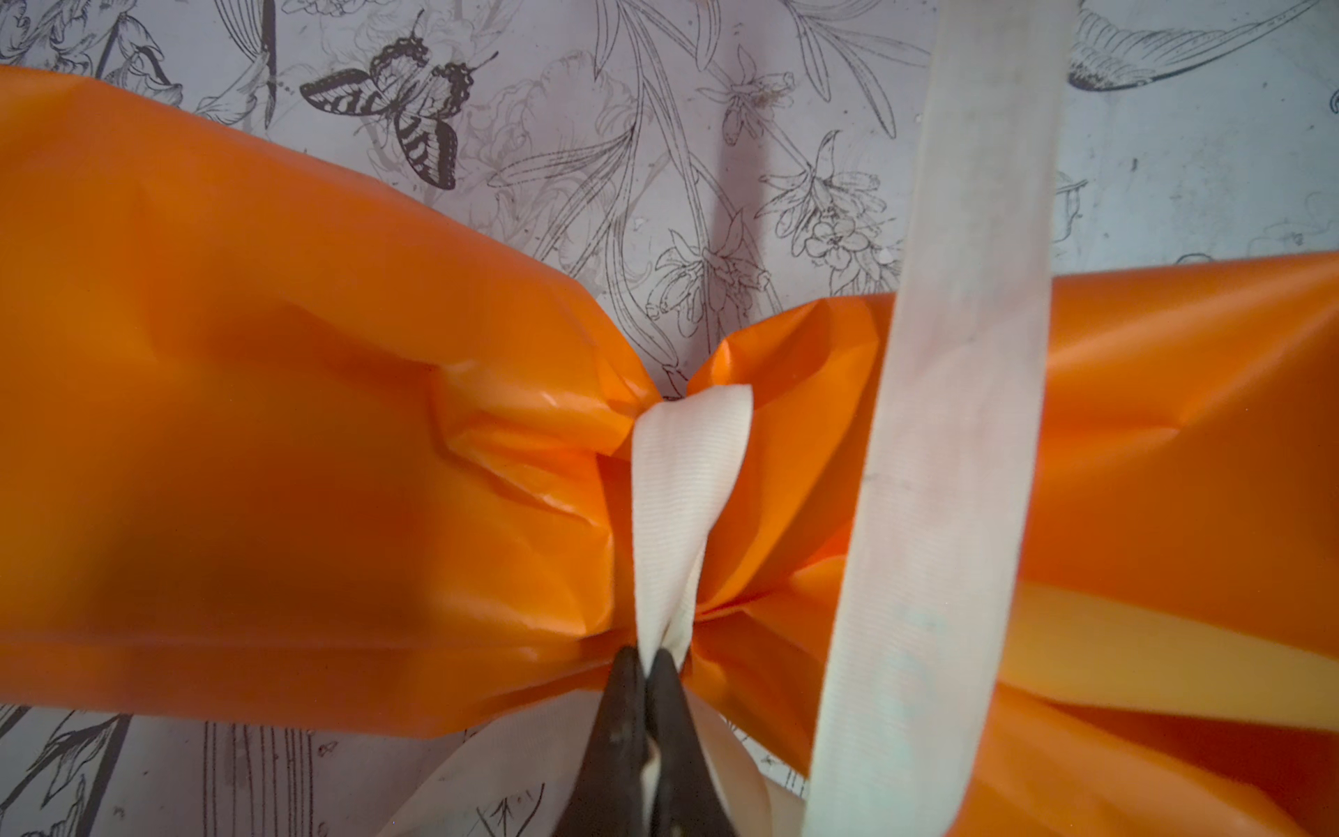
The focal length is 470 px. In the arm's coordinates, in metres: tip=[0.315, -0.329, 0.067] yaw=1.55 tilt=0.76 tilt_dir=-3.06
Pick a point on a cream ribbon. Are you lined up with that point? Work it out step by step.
Cream ribbon: at (684, 492)
Spot straight below the gripper: (655, 634)
Error right in the picture ≈ 0.010 m
Error up in the picture ≈ 0.033 m
Picture right, in the arm's axes = (cos(yaw), sin(yaw)) = (cos(1.55), sin(1.55)) = (0.021, 1.000)
Picture up, in the arm's axes = (-sin(yaw), cos(yaw)) = (-1.000, 0.021)
Move = error right × picture right + error up × picture up = 0.010 × (0.021, 1.000) + 0.033 × (-1.000, 0.021) = (-0.033, 0.011) m
Goal = tip + move = (0.315, -0.329) + (-0.033, 0.011) = (0.282, -0.318) m
Length of the move = √((-0.033)² + 0.011²) = 0.035 m
Lined up (within 0.02 m)? 0.035 ≥ 0.02, so no
